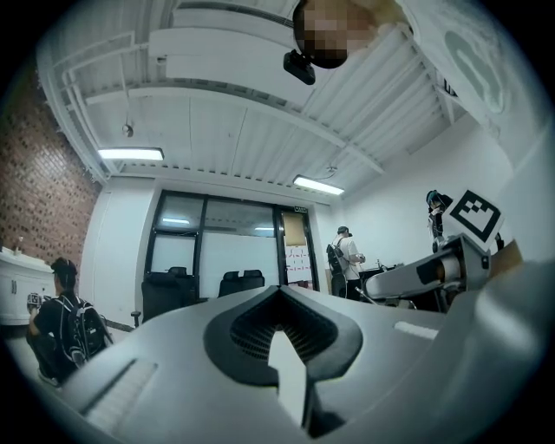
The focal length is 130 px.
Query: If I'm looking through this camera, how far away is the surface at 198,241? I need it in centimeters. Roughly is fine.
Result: 228 cm
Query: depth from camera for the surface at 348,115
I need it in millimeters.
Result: 1508 mm
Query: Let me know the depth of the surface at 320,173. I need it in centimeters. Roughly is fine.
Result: 280 cm
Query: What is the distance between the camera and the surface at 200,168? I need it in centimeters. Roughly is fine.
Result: 233 cm
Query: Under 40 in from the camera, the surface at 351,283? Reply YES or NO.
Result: NO
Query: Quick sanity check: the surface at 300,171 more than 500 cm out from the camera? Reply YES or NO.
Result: NO
